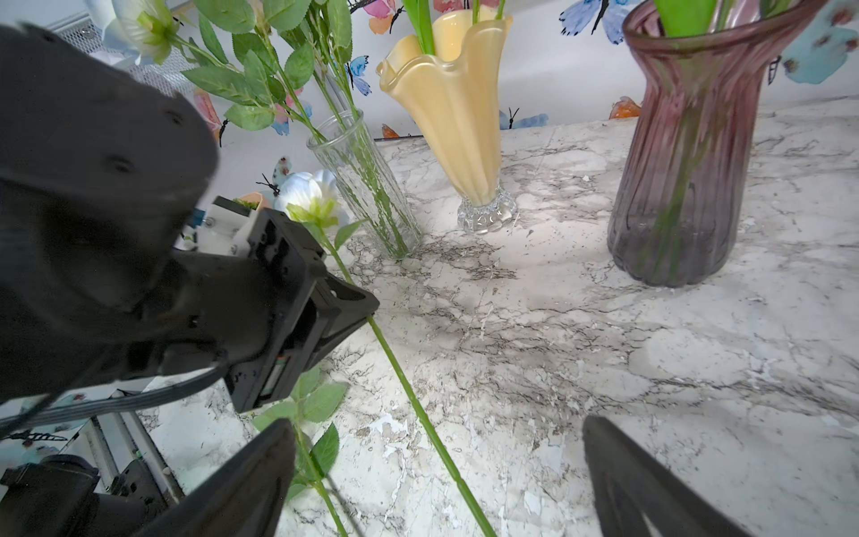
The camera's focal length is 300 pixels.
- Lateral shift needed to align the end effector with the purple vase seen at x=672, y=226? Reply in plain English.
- To line the gripper up with the purple vase seen at x=672, y=226, it needs to move 20.4 centimeters to the right.
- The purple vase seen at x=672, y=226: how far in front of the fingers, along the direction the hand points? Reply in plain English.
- In the pointing direction, the distance still to close between the jaws and the purple vase seen at x=672, y=226 is 18.3 centimeters.
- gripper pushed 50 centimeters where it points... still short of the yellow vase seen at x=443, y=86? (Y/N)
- N
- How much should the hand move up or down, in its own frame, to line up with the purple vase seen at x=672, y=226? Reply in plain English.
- Viewed through the wrist-mounted camera, the purple vase seen at x=672, y=226 is displaced vertically from the gripper's boresight by 0.2 centimeters up.
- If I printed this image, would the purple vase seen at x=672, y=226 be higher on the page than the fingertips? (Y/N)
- Y.
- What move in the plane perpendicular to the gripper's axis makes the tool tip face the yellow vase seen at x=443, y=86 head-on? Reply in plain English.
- In its own frame, the gripper should go toward the yellow vase seen at x=443, y=86 by 0.8 centimeters to the right and 10.4 centimeters up.
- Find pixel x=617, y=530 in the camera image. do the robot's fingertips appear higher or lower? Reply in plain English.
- In the camera image, the robot's fingertips appear higher than pixel x=617, y=530.
